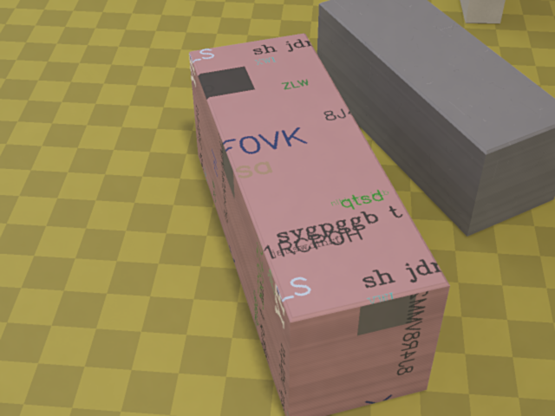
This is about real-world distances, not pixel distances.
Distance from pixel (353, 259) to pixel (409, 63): 10.3 cm
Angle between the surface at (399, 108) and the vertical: 0 deg
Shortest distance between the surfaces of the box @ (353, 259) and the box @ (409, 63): 2.2 cm
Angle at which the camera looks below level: 44 deg
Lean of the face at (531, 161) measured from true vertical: 0 deg
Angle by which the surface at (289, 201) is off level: 0 deg
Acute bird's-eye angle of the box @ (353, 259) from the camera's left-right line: 74 deg
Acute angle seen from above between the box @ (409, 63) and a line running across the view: 62 deg
